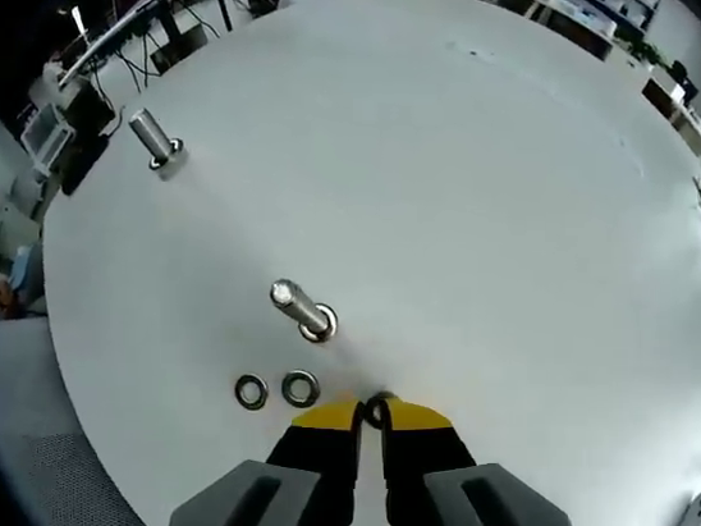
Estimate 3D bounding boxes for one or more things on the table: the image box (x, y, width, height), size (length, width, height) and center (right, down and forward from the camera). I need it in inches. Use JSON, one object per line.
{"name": "silver metal bolt", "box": [270, 279, 66, 64], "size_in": [0.7, 0.6, 2.4], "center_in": [-0.7, 0.8, 4.1]}

